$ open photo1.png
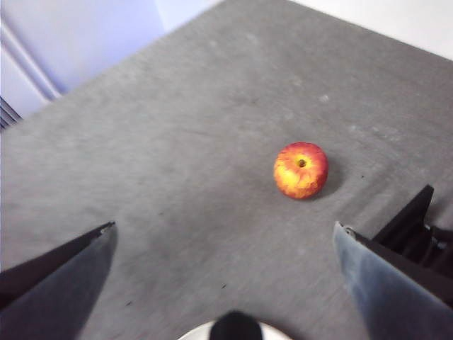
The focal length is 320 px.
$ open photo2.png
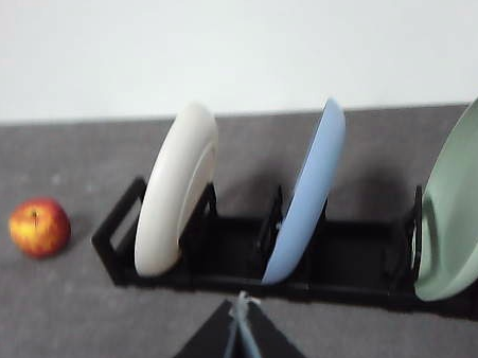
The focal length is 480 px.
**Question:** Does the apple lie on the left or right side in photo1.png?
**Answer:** Right.

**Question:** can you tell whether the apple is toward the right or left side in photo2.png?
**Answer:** Left.

